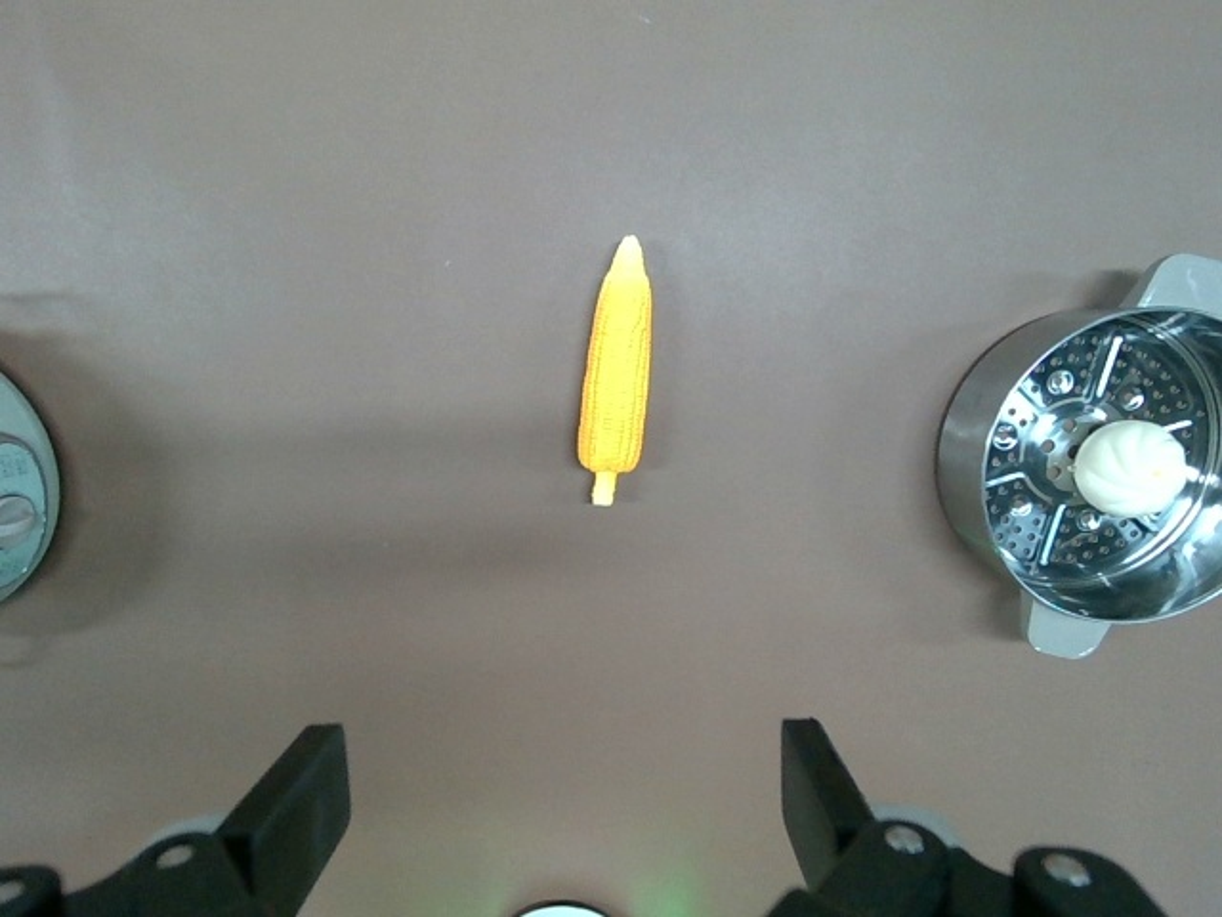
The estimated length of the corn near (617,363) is 21 centimeters.
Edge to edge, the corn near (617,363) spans 5 centimeters.
